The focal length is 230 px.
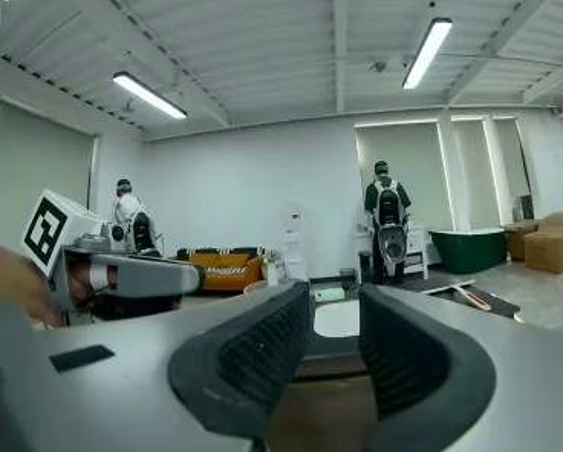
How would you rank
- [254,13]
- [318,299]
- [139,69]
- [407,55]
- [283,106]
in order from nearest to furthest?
[318,299] < [254,13] < [407,55] < [139,69] < [283,106]

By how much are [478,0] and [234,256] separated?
14.688 ft

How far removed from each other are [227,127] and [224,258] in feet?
7.08

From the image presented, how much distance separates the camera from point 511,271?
2210 millimetres

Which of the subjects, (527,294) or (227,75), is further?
(227,75)

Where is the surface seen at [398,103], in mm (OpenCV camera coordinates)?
(1857, -1946, 3033)

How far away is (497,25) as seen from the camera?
3.741 ft

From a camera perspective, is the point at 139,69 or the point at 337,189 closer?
the point at 139,69

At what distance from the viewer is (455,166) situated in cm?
308.3

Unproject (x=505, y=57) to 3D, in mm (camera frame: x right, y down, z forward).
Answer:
(2573, -1871, 1404)

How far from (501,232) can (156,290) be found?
3.98 metres

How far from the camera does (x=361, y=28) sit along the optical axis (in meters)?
1.64

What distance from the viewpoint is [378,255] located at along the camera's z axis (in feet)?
9.32

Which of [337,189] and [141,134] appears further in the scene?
[141,134]

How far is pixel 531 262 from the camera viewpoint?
6.691 ft

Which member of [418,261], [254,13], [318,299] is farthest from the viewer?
[418,261]

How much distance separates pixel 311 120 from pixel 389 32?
2.06m

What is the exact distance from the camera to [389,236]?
8.523 ft

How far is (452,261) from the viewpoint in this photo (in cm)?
281.4

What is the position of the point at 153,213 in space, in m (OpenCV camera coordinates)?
(-2.439, -0.155, 4.342)

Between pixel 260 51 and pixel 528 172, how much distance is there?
5.08 m

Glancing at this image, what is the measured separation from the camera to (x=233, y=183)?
397.6 cm

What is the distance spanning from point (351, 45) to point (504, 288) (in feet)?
10.93
